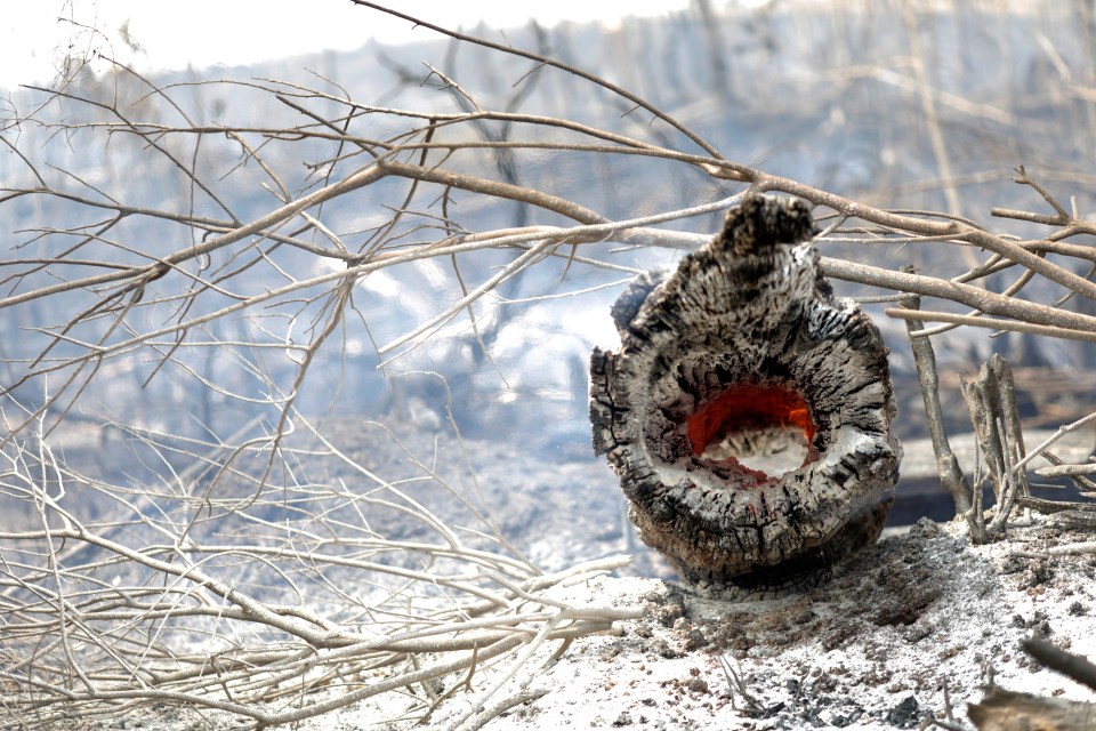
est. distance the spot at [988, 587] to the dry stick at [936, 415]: 25 centimetres
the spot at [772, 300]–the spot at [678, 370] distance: 13 centimetres
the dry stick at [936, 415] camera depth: 161 centimetres
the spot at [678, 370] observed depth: 147 centimetres
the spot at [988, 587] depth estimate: 143 centimetres
